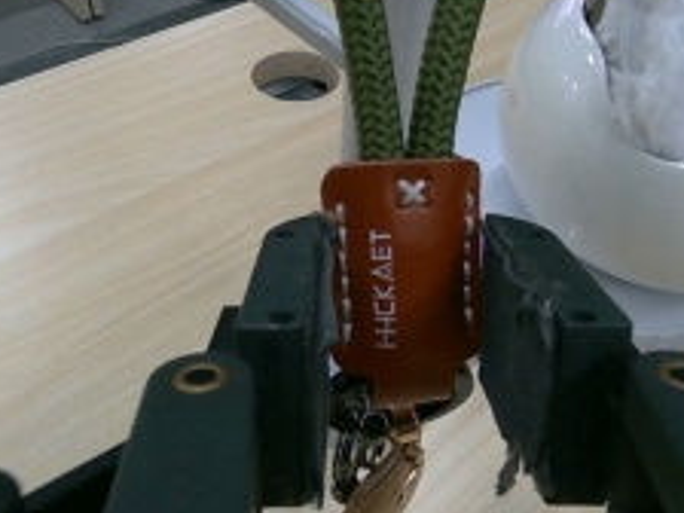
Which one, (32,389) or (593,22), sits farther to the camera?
(32,389)

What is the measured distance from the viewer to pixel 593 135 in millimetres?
205

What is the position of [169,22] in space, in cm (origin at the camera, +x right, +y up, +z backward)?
(-41.7, 56.6, -158.3)

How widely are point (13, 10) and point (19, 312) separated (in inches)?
63.77

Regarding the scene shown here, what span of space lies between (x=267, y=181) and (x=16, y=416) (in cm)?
14.2

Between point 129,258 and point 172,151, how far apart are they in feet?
0.224

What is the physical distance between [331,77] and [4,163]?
176 mm

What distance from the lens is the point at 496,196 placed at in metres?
0.288

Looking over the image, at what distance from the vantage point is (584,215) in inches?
8.84

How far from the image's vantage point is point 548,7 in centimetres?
23.3

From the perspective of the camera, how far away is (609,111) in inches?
7.88

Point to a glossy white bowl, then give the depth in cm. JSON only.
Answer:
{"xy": [624, 184], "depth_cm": 20.5}

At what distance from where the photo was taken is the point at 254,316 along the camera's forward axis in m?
0.076

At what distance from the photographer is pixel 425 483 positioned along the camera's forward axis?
221 mm

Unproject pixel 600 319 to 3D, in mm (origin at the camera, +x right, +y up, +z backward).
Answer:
(29, -7, -75)

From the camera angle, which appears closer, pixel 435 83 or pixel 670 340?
pixel 435 83

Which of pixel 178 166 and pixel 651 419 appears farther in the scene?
pixel 178 166

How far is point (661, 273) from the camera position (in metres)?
0.227

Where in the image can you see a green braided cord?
(456, 10)
